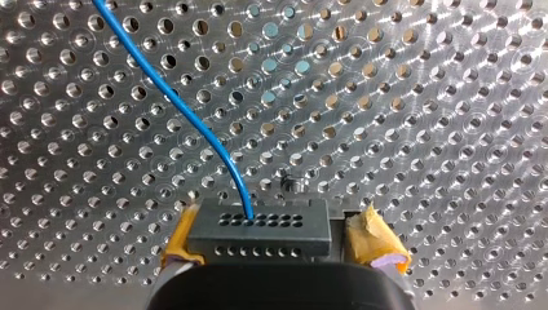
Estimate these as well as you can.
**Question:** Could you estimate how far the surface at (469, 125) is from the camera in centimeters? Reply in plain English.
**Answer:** The estimated depth of the surface at (469, 125) from the camera is 24.9 centimetres.

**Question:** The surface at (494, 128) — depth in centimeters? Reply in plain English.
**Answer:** The depth of the surface at (494, 128) is 25.0 centimetres.

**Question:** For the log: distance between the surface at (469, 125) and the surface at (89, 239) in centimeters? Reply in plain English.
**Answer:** distance from the surface at (469, 125) to the surface at (89, 239) is roughly 27.9 centimetres

